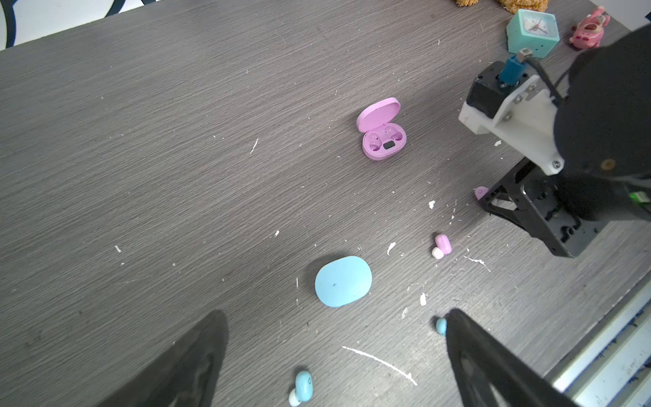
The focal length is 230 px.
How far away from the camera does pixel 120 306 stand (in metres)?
0.23

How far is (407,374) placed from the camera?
0.731 ft

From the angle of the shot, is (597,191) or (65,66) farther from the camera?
(65,66)

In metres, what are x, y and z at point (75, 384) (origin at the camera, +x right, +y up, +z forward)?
(-0.238, -0.165, 0.212)

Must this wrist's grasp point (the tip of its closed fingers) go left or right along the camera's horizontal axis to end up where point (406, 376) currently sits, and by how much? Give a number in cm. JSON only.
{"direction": "right", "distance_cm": 7.2}

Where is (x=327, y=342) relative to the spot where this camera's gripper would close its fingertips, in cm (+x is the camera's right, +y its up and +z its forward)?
(-0.5, -8.9, 13.5)

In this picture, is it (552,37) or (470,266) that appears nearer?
(470,266)

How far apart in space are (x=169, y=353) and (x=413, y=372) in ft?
0.77

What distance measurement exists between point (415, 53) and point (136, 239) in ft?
1.52

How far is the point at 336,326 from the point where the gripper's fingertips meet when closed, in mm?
159

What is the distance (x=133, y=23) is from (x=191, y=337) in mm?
527

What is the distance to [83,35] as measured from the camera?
36.9cm

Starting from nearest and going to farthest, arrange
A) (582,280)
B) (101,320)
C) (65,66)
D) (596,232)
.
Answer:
1. (596,232)
2. (101,320)
3. (582,280)
4. (65,66)

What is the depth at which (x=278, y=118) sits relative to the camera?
32.2cm

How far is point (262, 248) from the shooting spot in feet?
0.85

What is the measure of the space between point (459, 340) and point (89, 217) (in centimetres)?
37.8

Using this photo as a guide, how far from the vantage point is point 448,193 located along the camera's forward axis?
29.0cm

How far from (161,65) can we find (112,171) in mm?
172

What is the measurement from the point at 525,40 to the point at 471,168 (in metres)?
0.24

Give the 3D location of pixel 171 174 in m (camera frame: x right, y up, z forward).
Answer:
(-0.203, 0.025, 0.288)

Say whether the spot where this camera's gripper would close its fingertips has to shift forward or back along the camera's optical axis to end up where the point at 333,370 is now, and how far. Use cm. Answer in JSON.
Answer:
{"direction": "forward", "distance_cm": 12.7}

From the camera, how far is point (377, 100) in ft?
1.11

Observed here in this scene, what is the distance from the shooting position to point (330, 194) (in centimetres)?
28.4

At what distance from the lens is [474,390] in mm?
79

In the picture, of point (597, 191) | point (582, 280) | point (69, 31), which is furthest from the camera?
point (69, 31)

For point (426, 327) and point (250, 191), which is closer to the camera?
point (426, 327)

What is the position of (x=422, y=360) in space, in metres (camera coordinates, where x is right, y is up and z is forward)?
(0.091, -0.154, 0.227)
